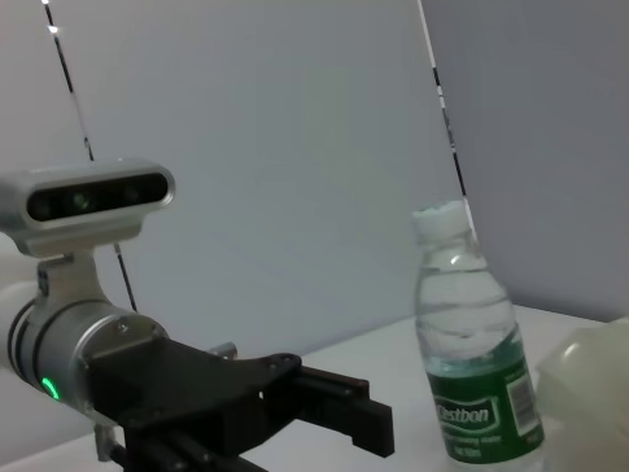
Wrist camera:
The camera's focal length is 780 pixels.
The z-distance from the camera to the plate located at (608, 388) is 52.8 cm.
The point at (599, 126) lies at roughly 69.1 cm from the camera.
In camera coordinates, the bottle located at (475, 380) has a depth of 45.5 cm.
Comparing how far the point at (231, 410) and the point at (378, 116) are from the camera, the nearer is the point at (231, 410).
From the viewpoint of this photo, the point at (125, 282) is 83.0 cm away.
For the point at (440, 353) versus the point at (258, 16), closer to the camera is the point at (440, 353).
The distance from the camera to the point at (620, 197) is 69.4 cm.
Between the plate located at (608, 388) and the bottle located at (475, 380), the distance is 12.7 cm.
